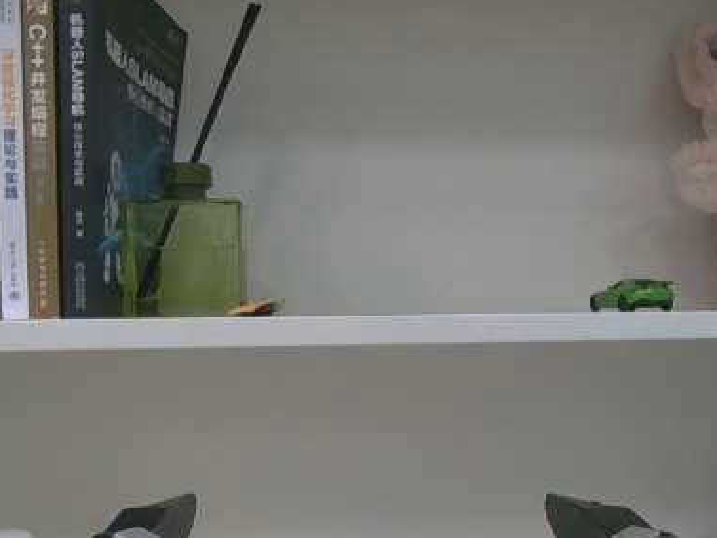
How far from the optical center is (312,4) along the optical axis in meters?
0.714

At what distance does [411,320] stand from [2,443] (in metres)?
0.421

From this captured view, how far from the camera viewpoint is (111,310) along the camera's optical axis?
52.6cm

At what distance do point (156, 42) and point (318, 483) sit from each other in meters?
0.415

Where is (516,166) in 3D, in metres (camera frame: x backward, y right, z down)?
(-0.734, 0.151, -0.097)

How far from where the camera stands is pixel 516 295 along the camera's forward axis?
0.727 metres

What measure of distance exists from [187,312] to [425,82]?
32.6 centimetres

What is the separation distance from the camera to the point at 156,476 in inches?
26.45

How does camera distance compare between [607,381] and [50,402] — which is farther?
[607,381]

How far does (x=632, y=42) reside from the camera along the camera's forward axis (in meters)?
0.755

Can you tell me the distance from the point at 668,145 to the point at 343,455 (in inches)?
17.31

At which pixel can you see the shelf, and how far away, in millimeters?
[369,329], 463 millimeters

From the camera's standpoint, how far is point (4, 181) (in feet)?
1.606

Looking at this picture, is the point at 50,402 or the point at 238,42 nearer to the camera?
the point at 238,42

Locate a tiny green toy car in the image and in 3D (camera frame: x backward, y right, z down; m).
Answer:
(632, 295), at (-0.565, 0.204, 0.021)

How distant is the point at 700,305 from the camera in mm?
753

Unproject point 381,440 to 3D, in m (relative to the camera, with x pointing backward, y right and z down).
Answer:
(-0.702, 0.021, 0.163)

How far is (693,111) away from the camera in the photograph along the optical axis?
76.0cm

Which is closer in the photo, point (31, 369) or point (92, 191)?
point (92, 191)
